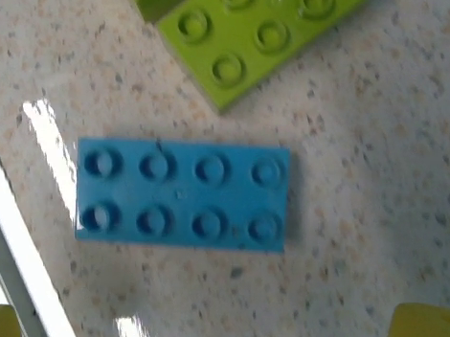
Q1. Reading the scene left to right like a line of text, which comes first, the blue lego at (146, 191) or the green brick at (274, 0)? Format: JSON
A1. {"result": "the blue lego"}

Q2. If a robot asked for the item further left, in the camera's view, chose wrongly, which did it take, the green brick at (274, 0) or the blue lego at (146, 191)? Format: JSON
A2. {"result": "the green brick"}

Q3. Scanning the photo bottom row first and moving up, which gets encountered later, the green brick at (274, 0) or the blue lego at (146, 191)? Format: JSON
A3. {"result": "the green brick"}

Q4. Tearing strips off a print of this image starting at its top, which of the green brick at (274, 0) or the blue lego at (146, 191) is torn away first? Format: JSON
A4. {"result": "the green brick"}

